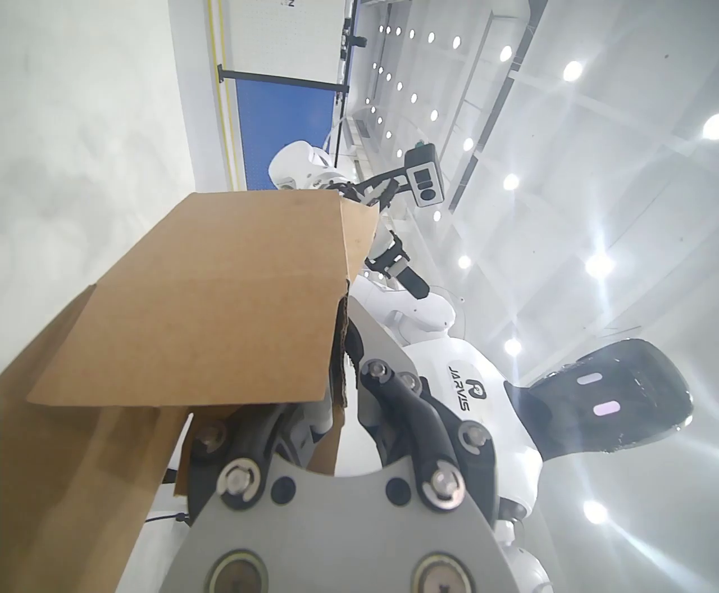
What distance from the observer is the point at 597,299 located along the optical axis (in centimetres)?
371.3

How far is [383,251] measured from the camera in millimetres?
309

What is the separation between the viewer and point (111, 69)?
29.4 centimetres

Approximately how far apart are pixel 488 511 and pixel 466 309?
5799mm

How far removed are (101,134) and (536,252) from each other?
536.9 centimetres

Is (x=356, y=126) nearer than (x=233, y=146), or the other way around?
(x=233, y=146)

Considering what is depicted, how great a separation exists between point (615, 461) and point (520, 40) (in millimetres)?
6076

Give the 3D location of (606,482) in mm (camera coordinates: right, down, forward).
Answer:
(3265, 2246, 3017)

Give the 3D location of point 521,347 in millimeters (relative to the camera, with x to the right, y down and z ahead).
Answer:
(2909, 744, 4310)

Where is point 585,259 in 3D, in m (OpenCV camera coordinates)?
(3.583, -0.624, 3.806)

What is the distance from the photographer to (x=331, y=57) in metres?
2.28

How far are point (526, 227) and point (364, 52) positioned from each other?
18.185ft

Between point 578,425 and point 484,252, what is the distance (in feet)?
18.09

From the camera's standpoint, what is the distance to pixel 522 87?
4.04 meters

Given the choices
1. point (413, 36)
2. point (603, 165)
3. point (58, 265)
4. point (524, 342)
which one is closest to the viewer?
point (58, 265)

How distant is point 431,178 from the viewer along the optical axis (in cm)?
30.0

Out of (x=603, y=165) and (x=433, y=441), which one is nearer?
(x=433, y=441)

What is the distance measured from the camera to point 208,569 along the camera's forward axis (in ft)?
0.15

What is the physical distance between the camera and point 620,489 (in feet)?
9.39

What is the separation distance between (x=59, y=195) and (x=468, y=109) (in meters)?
6.61

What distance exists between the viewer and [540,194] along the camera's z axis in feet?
14.04

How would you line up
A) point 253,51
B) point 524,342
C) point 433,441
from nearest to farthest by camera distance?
point 433,441 → point 253,51 → point 524,342

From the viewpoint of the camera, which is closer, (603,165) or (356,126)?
(603,165)
